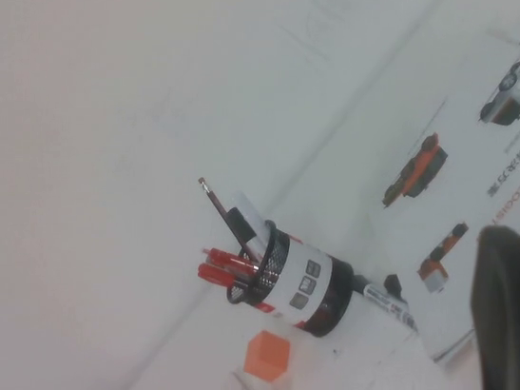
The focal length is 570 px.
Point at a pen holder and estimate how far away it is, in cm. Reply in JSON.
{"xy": [302, 285], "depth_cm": 56.1}
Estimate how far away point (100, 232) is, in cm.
95.8
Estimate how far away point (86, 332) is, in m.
1.050
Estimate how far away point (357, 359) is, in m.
0.492
